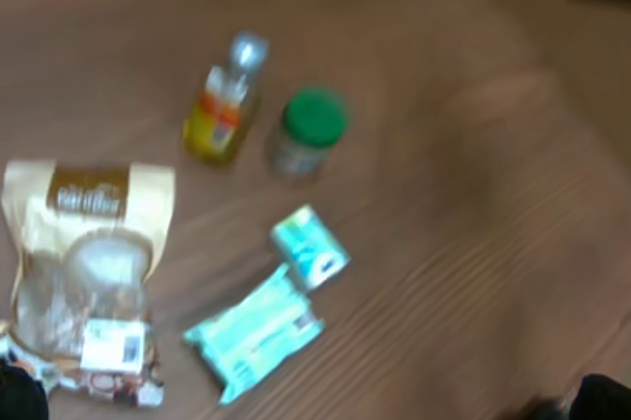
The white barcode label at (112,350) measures 4.8 centimeters across.
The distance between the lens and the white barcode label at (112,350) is 44.7 centimeters.
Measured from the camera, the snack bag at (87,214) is 49.4 centimeters away.
